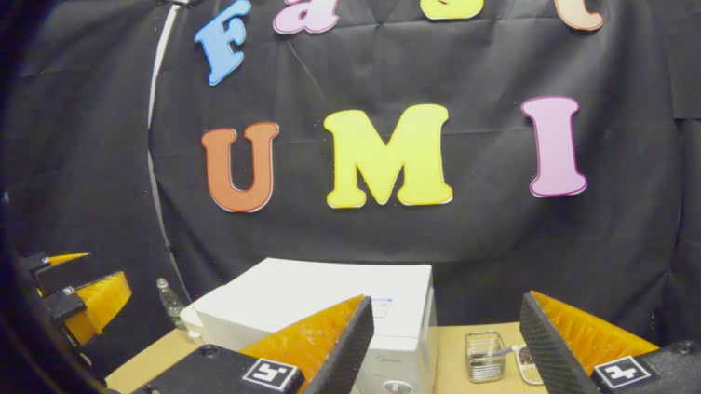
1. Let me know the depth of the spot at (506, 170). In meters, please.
Around 0.700 m
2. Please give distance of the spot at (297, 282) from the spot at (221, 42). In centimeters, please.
Around 96.4 cm
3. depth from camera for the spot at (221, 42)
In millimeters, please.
Around 897 mm
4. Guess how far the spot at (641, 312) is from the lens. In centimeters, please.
Around 55.8 cm
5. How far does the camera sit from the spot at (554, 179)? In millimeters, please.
Around 644 mm
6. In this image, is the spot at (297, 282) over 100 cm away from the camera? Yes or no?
No
